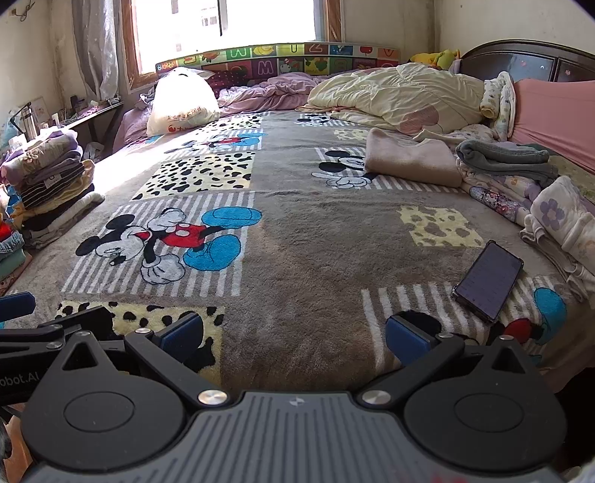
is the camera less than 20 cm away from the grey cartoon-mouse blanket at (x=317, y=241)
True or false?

False.

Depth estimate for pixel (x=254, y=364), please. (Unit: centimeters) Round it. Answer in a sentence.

Along the camera's viewing axis, pixel (x=254, y=364) is 28 cm out.

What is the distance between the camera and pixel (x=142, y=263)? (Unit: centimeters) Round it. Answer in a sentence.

Pixel (x=142, y=263) sits 40 cm from the camera.

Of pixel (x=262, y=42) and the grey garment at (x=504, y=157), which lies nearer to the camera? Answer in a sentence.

Looking at pixel (x=262, y=42) and the grey garment at (x=504, y=157), the camera sits closer to the grey garment at (x=504, y=157).

